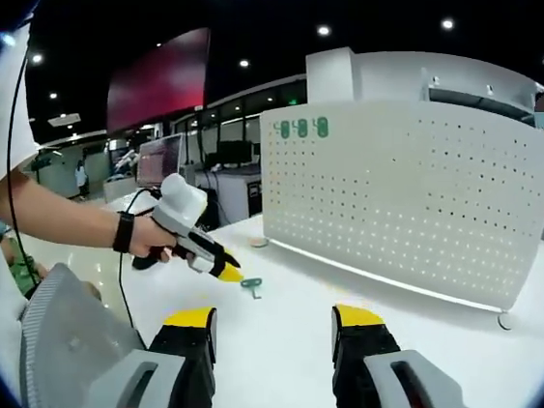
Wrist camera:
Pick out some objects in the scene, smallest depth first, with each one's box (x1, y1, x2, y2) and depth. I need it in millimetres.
1. black wristband: [112, 212, 135, 253], 229 mm
2. green hook: [241, 277, 262, 299], 391 mm
3. large red display screen: [106, 28, 209, 132], 552 mm
4. computer monitor: [137, 133, 183, 187], 767 mm
5. computer monitor: [217, 140, 252, 164], 3012 mm

